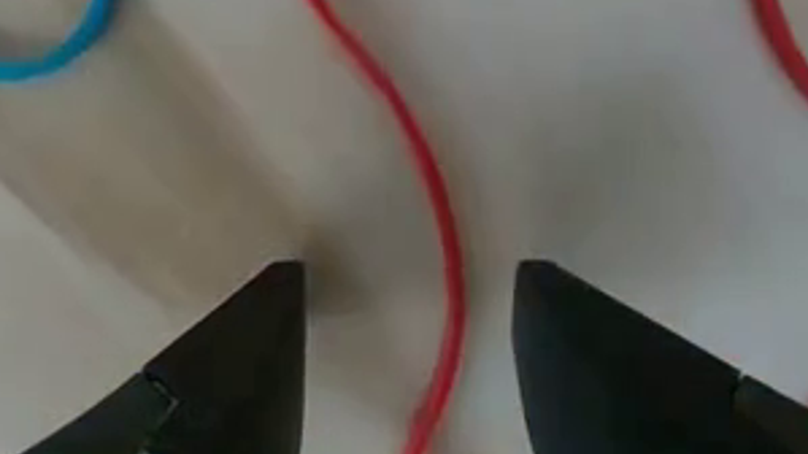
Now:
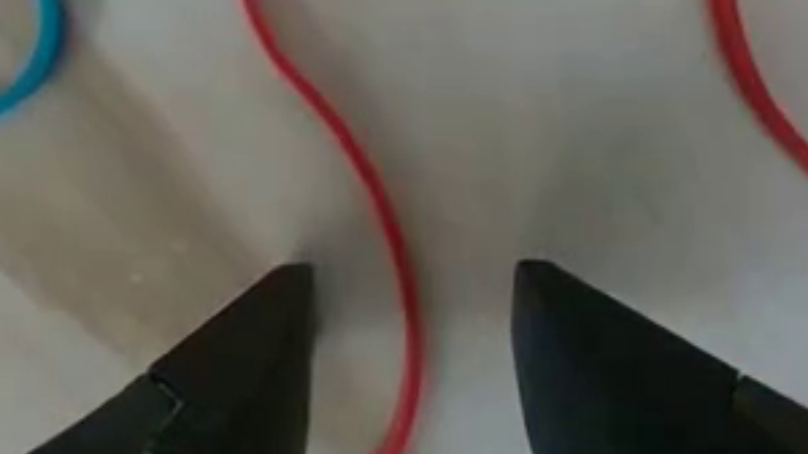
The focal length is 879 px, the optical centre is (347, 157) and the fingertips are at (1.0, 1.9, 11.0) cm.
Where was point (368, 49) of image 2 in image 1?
[414, 11]
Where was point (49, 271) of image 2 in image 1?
[97, 229]
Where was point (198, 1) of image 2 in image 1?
out of view
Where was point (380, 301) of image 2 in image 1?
[420, 263]
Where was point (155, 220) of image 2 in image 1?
[200, 178]
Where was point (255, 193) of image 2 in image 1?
[300, 151]
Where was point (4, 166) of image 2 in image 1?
[55, 123]
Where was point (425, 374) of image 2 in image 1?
[466, 334]
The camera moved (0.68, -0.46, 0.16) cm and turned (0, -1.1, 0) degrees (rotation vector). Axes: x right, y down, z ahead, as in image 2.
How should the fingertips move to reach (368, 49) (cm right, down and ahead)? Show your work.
Match in image 1: (414, 11)
Lens distortion: small
Without the rotation = (414, 11) rotated by (0, 1.1, 0) degrees = (431, 11)
Parallax in x = 431 - 368 = 63 px
Pixels from centre = 431 - 347 = 84 px
Depth = (focal length * move right - pixels from centre * move ahead) / parallax = (879 * 0.68 - 84 * 0.16) / 63 = (597.72 - 13.44) / 63 = 584.28 / 63 = 9.3 cm
Right of the camera = (x - centre x) * depth / focal length = (368 - 347) * 9.3 / 879 = 0.2 cm
Down from the camera = (y - centre y) * depth / focal length = (49 - 157) * 9.3 / 879 = -1.1 cm
Offset = (right, down, depth) - fingertips = (0.2, -1.1, 9.3) - (1.0, 1.9, 11.0) = (-0.8, -3.0, -1.7) cm
Is that point where the fingertips would close? no
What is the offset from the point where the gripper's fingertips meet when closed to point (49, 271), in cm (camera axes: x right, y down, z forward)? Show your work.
Match in image 1: (97, 229)
Lens distortion: small
Without the rotation = (97, 229) rotated by (0, 1.1, 0) degrees = (115, 229)
Parallax in x = 115 - 49 = 66 px
Pixels from centre = 115 - 347 = -232 px
Depth = (focal length * move right - pixels from centre * move ahead) / parallax = (879 * 0.68 - (-232) * 0.16) / 66 = (597.72 - (-37.12)) / 66 = 634.84 / 66 = 9.6 cm
Right of the camera = (x - centre x) * depth / focal length = (49 - 347) * 9.6 / 879 = -3.3 cm
Down from the camera = (y - centre y) * depth / focal length = (271 - 157) * 9.6 / 879 = 1.2 cm
Offset = (right, down, depth) - fingertips = (-3.3, 1.2, 9.6) - (1.0, 1.9, 11.0) = (-4.3, -0.7, -1.4) cm
Is that point where the fingertips would close? maybe
